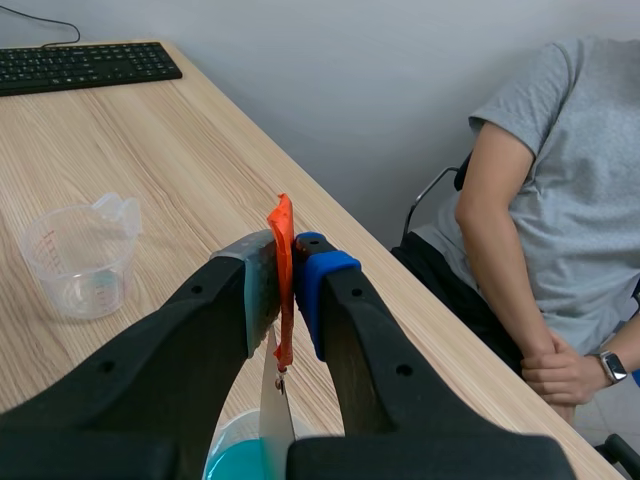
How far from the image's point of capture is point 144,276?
0.451m

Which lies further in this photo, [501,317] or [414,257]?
[414,257]

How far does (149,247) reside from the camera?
1.569ft

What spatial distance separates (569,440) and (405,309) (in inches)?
9.21

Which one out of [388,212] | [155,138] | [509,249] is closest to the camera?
[155,138]

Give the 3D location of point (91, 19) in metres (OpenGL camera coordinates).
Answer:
(-0.487, 0.456, -0.804)

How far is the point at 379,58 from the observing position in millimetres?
843

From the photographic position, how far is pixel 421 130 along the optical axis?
0.961 m

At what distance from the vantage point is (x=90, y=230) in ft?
1.361

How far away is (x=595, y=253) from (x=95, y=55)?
0.955 metres

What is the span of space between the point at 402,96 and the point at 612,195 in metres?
0.469

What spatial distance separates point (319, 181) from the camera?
1083mm

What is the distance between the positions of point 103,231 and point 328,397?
300 mm

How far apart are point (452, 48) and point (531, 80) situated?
198 mm

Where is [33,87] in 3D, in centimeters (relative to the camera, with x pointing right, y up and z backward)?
(-46.1, 23.8, -60.9)

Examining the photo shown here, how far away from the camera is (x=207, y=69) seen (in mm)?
870

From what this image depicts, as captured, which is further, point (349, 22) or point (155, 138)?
point (349, 22)

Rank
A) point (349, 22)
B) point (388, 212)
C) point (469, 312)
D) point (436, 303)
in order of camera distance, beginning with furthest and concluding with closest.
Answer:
point (388, 212) > point (349, 22) > point (469, 312) > point (436, 303)

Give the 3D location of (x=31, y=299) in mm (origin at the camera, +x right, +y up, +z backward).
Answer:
(-305, -64, -401)

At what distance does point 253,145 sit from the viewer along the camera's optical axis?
66.5 centimetres

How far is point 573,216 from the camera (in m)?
0.681

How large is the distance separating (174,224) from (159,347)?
1.566 ft

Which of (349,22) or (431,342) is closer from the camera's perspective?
(431,342)
